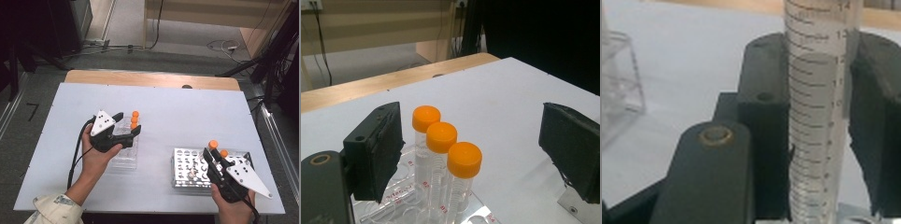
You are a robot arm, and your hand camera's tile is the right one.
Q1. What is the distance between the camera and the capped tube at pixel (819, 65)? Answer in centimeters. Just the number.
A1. 9.0

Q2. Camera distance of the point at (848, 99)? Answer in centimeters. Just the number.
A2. 9.6

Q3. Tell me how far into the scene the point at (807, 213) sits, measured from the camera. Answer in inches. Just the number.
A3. 5.2

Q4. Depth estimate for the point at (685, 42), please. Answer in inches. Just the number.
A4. 18.6

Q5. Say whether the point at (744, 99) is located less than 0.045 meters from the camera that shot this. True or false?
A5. false

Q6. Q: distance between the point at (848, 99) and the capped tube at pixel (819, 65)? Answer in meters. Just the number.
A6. 0.012

